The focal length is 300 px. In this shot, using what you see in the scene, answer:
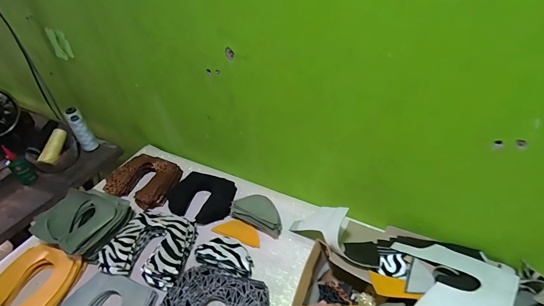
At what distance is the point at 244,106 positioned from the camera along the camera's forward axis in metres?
0.634

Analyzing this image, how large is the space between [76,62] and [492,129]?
1.003 m

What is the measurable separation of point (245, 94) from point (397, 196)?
36.0 cm

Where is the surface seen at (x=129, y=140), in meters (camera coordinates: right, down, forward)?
(-0.440, -0.038, 0.940)

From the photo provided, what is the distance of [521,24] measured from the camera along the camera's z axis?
378mm

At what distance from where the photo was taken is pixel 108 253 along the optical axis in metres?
0.600

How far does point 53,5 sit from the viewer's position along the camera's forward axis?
0.736 metres

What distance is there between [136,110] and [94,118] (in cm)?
27.3

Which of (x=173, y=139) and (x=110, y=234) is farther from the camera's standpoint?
(x=173, y=139)

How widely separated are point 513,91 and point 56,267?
33.16 inches

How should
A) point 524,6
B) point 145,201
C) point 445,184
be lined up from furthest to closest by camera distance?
point 145,201, point 445,184, point 524,6

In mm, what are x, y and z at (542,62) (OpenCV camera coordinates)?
(335, -112, 376)

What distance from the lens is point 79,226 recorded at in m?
0.664

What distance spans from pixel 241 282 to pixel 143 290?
18.5cm

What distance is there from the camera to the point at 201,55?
61.1 cm

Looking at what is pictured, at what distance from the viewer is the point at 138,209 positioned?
73.1 cm

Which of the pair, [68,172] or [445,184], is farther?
[68,172]

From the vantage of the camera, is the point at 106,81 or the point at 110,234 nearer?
the point at 110,234

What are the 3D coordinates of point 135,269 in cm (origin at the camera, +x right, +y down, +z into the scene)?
(-28.1, 23.9, 62.5)

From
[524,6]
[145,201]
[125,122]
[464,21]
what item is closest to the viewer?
[524,6]

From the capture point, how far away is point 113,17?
2.168 ft

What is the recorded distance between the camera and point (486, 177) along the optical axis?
468mm

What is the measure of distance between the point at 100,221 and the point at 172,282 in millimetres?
215
